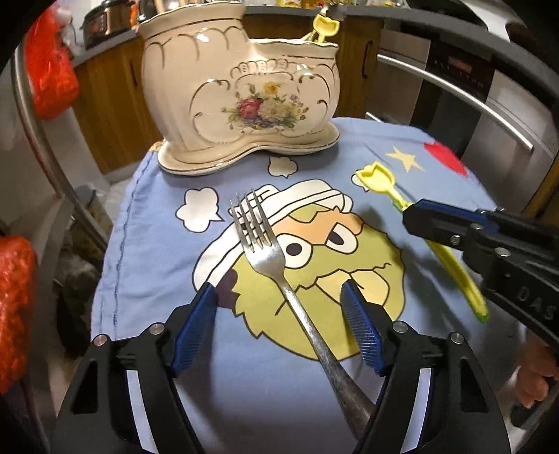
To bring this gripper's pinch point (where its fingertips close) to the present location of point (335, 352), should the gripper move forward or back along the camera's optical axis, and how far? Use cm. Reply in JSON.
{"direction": "back", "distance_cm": 2.8}

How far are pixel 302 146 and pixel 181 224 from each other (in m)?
0.12

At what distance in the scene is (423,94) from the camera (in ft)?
1.27

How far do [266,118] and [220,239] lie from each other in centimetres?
10.4

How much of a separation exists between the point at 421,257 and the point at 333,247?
2.89 inches

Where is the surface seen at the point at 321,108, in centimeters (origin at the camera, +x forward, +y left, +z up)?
(15.7, -3.5, 10.2)

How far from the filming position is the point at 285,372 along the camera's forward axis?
9.5 cm

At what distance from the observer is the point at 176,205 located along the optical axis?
0.541ft

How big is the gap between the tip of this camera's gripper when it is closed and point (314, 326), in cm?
3.3

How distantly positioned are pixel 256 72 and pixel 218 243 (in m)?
0.13

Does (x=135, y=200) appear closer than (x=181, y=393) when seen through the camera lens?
No

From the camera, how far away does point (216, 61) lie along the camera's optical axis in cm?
10.5

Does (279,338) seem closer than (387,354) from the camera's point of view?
No

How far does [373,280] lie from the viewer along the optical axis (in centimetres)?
12.9

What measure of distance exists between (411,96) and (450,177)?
1.324 ft

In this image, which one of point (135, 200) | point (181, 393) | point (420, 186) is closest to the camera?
point (181, 393)

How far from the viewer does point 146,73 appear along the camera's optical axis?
3.93 inches

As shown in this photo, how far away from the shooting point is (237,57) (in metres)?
0.11

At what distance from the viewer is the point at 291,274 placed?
0.435 feet

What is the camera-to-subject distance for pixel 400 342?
0.206 feet

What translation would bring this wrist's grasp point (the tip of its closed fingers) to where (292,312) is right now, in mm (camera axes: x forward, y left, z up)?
(-14, -8, -12)

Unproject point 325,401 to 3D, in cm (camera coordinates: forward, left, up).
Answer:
(8.4, -2.3, -8.9)

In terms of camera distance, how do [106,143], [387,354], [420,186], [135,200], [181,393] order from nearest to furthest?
[387,354] → [181,393] → [135,200] → [420,186] → [106,143]

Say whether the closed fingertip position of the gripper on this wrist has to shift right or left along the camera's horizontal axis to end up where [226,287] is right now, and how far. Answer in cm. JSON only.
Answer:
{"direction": "left", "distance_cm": 3.2}

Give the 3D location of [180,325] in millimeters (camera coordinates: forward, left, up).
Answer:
(76, 41, -39)

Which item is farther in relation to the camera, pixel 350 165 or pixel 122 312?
pixel 350 165

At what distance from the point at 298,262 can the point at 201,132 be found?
0.389ft
